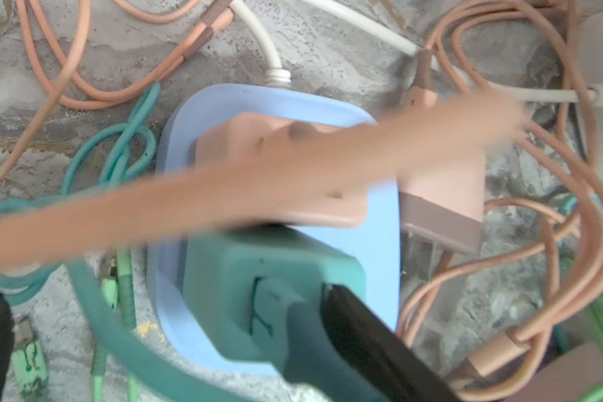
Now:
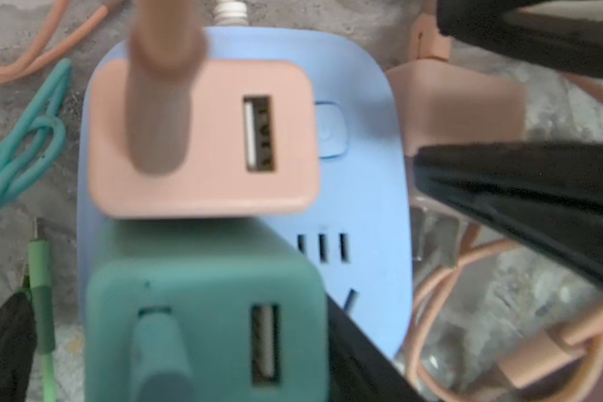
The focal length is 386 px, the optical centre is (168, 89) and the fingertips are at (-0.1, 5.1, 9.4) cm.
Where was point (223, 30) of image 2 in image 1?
[274, 90]
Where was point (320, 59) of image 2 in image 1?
[353, 115]
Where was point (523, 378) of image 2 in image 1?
[486, 367]
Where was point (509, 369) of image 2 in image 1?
[476, 360]
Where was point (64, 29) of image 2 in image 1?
[148, 69]
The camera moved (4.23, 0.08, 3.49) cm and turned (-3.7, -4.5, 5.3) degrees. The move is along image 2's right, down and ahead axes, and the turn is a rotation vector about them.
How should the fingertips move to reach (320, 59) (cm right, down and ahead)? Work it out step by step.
In image 1: (353, 115)
Lens distortion: small
Corrected for the turn = (353, 115) rotated by (3.7, 4.5, -5.3) degrees = (392, 71)
Parallax in x = 392 − 320 = 72 px
Pixels from centre = 392 − 168 = 224 px
Depth = (focal length × move right − pixels from centre × move ahead) ÷ parallax = (386 × 4.23 − 224 × 3.49) ÷ 72 = (1632.78 − 781.76) ÷ 72 = 851.02 ÷ 72 = 11.8 cm
Right of the camera = (x − centre x) × depth ÷ focal length = (320 − 168) × 11.8 ÷ 386 = 4.6 cm
Down from the camera = (y − centre y) × depth ÷ focal length = (59 − 89) × 11.8 ÷ 386 = -0.9 cm
From the fingertips = (right, down, depth) − fingertips = (4.6, -0.9, 11.8) − (-0.1, 5.1, 9.4) = (4.7, -6.0, 2.4) cm
Between the fingers? no
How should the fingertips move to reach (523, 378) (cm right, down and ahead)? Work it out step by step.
In image 1: (486, 367)
Lens distortion: small
Corrected for the turn = (486, 367) rotated by (3.7, 4.5, -5.3) degrees = (550, 317)
Parallax in y = 317 − 378 = -61 px
Pixels from centre = 317 − 89 = 228 px
Depth = (focal length × move down − pixels from centre × move ahead) ÷ parallax = (386 × 0.08 − 228 × 3.49) ÷ (-61) = (30.88 − 795.72) ÷ (-61) = -764.84 ÷ (-61) = 12.5 cm
Right of the camera ≈ 11.6 cm
Down from the camera ≈ 8.8 cm
From the fingertips = (right, down, depth) − fingertips = (11.6, 8.8, 12.5) − (-0.1, 5.1, 9.4) = (11.7, 3.7, 3.1) cm
Between the fingers? no
